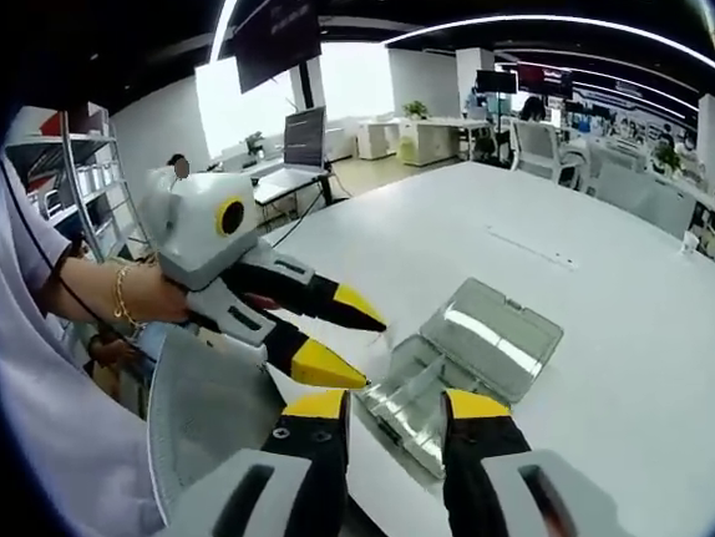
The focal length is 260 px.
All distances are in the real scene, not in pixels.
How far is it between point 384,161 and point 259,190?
4.048m

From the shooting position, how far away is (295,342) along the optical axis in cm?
15.5

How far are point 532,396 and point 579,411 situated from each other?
0.078 meters

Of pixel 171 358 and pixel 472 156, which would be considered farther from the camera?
pixel 472 156

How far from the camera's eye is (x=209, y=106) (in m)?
3.165

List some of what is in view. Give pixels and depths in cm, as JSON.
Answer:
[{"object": "tray", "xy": [406, 393], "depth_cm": 28.4}, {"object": "lid", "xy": [491, 329], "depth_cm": 30.5}, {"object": "laptop", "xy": [304, 131], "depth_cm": 90.7}]

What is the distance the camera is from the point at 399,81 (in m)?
4.527

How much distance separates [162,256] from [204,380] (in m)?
0.204

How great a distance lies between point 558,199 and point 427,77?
5779mm

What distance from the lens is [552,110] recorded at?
1.833m

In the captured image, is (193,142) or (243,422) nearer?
(243,422)

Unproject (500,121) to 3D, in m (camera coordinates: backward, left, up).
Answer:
(-3.161, -2.135, 2.319)

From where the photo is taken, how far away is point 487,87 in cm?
283.7

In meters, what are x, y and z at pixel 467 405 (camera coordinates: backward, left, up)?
(-0.079, -0.039, -0.050)

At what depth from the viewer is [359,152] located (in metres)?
4.856

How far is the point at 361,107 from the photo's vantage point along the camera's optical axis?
14.875 ft

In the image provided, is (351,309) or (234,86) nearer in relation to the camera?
(351,309)

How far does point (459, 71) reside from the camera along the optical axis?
183.47 inches
